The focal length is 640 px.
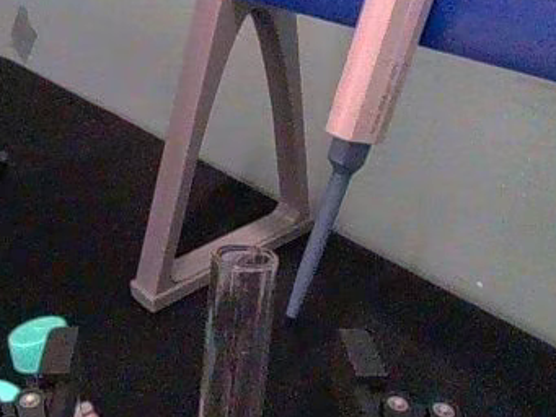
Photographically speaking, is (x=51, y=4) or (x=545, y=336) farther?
(x=51, y=4)

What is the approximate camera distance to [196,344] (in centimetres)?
40.6

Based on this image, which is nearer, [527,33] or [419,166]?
[527,33]

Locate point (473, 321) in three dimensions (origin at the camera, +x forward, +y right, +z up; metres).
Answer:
(0.453, 0.126, -0.073)

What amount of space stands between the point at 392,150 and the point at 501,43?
0.21 m

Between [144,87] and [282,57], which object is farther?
[144,87]

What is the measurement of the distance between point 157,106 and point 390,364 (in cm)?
36.3

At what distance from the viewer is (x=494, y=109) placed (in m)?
0.42

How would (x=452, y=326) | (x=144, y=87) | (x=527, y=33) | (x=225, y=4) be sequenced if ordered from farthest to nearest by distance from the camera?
(x=144, y=87)
(x=452, y=326)
(x=225, y=4)
(x=527, y=33)

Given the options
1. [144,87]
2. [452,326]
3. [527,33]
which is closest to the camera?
[527,33]

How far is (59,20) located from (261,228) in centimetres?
40.4

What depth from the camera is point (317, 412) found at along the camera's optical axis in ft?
1.22

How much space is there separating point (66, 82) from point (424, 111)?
478 millimetres

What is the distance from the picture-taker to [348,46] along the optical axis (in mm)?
471

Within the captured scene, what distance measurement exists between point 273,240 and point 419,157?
0.12 meters

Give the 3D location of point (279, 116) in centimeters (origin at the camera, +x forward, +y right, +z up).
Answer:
(46.1, 0.1, 6.6)

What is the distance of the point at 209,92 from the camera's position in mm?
375

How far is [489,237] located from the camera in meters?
0.45

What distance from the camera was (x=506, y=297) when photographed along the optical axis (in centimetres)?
46.1

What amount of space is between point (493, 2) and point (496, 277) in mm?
236

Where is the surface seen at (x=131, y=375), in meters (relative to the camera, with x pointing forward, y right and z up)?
(0.378, -0.086, -0.098)

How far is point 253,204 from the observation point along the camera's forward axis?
1.824 feet

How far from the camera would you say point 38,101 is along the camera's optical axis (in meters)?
0.71
